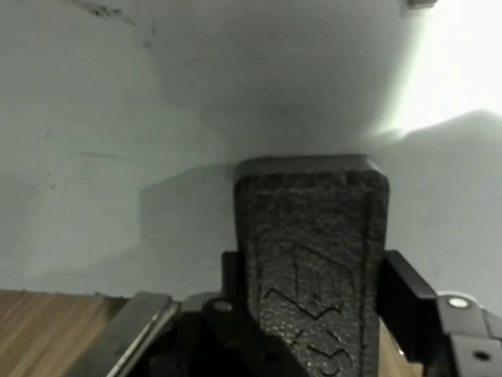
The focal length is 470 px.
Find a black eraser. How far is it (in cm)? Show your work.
Location: (312, 207)
Endpoints: (240, 271), (378, 268)
Size in pixels = sqrt((378 - 240)^2 + (271 - 268)^2) = 138 px
Physical size: about 4.6 cm
Distance = focal length * physical size / size in pixels = 470 * 4.6 / 138 = 15.7 cm
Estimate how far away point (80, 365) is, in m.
0.098
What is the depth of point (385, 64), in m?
0.176
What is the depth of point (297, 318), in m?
0.162
